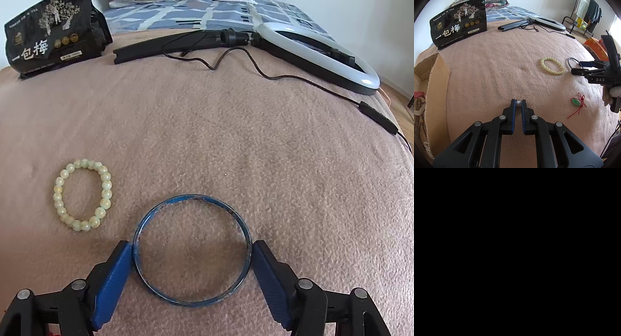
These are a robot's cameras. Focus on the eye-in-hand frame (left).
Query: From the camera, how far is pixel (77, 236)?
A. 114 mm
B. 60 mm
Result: A. 114 mm
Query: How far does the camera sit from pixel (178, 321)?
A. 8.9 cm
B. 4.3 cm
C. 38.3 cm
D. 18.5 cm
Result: A. 8.9 cm
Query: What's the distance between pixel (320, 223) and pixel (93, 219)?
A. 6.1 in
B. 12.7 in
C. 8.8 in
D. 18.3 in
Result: A. 6.1 in
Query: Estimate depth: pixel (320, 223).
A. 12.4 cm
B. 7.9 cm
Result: A. 12.4 cm
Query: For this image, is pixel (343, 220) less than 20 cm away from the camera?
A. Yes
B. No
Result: A. Yes
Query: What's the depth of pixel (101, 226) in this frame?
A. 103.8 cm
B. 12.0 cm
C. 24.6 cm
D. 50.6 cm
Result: B. 12.0 cm
